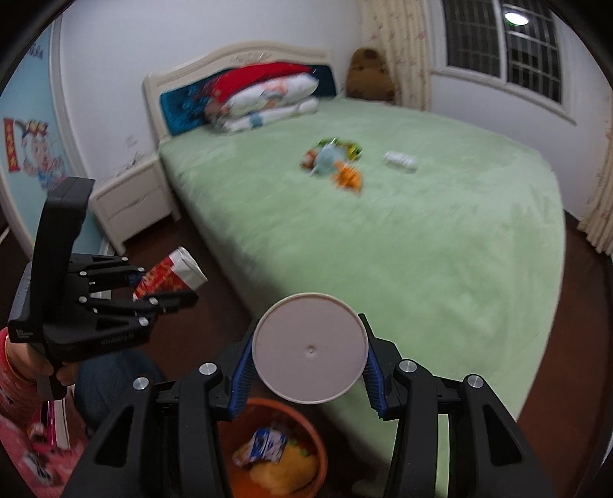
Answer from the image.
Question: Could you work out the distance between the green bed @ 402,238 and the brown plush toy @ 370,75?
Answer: 244.9 cm

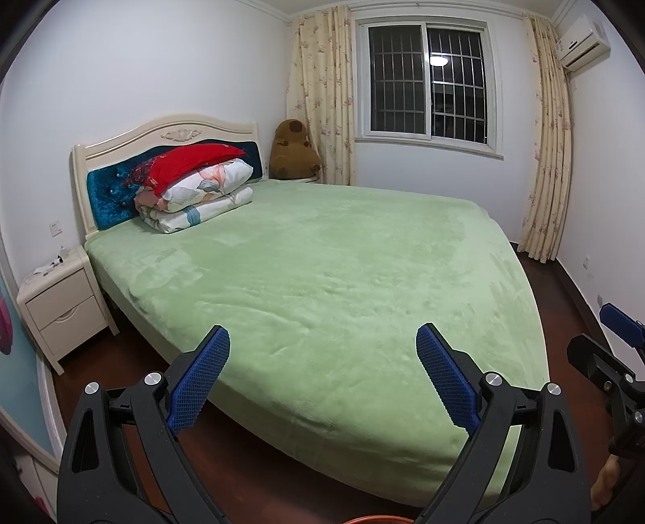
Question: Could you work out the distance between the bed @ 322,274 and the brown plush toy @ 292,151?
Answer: 207.5 cm

